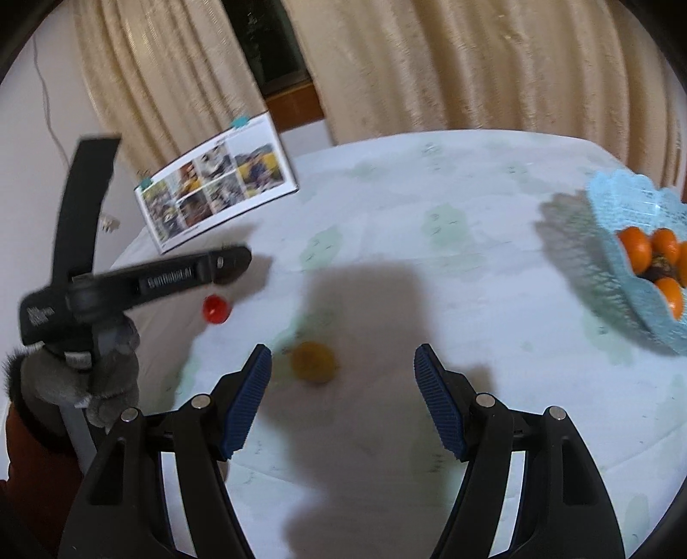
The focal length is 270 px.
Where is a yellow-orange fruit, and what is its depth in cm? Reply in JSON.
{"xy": [314, 362], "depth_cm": 14.8}
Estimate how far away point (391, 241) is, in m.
0.24
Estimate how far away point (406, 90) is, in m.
0.45
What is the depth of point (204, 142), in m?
0.35
